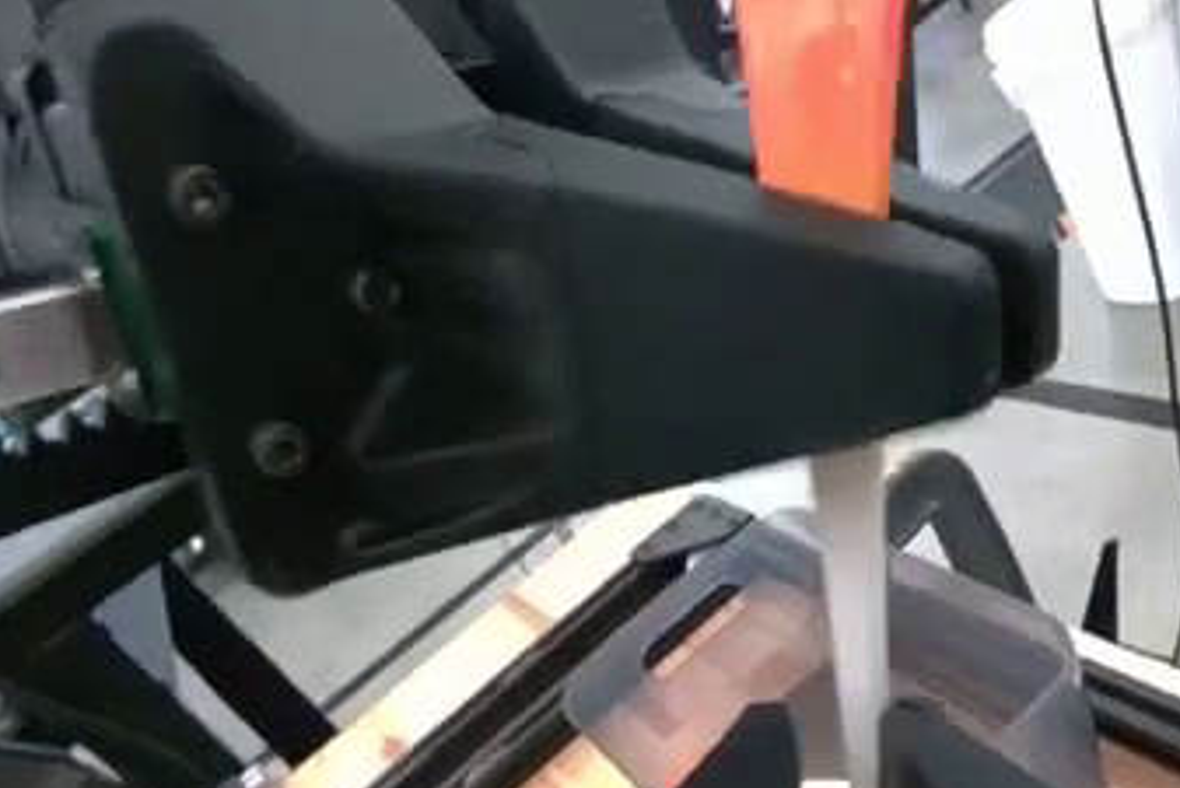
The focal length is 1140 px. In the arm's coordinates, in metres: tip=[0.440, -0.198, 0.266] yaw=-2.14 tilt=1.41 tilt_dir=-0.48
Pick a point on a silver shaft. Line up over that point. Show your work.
Silver shaft: at (856, 597)
Spot straight below the gripper: (850, 740)
Offset right in the image ≈ 0.006 m
Offset up in the image ≈ 0.003 m
Image right, in the arm's axes = (cos(yaw), sin(yaw)) = (cos(-2.14), sin(-2.14)) = (-0.539, -0.842)
Image up, in the arm's axes = (-sin(yaw), cos(yaw)) = (0.842, -0.539)
Move = offset right × image right + offset up × image up = 0.006 × (-0.539, -0.842) + 0.003 × (0.842, -0.539) = (-0.001, -0.007) m
Goal = tip + move = (0.440, -0.198) + (-0.001, -0.007) = (0.439, -0.205) m
Length of the move = √((-0.001)² + (-0.007)²) = 0.007 m
Lined up to begin with (within 0.02 m)? 0.007 < 0.02, so yes
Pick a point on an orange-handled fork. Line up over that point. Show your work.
Orange-handled fork: at (821, 54)
Spot straight below the gripper: (850, 740)
Offset right in the image ≈ 0.024 m, after correcting for the viewing angle (in raw pixels, the point is left of the landing spot)
Offset up in the image ≈ 0.012 m
Image right, in the arm's axes = (cos(yaw), sin(yaw)) = (cos(-2.14), sin(-2.14)) = (-0.539, -0.842)
Image up, in the arm's axes = (-sin(yaw), cos(yaw)) = (0.842, -0.539)
Move = offset right × image right + offset up × image up = 0.024 × (-0.539, -0.842) + 0.012 × (0.842, -0.539) = (-0.003, -0.027) m
Goal = tip + move = (0.440, -0.198) + (-0.003, -0.027) = (0.437, -0.225) m
Length of the move = √((-0.003)² + (-0.027)²) = 0.027 m
Lined up to begin with (within 0.02 m)? 0.027 ≥ 0.02, so no
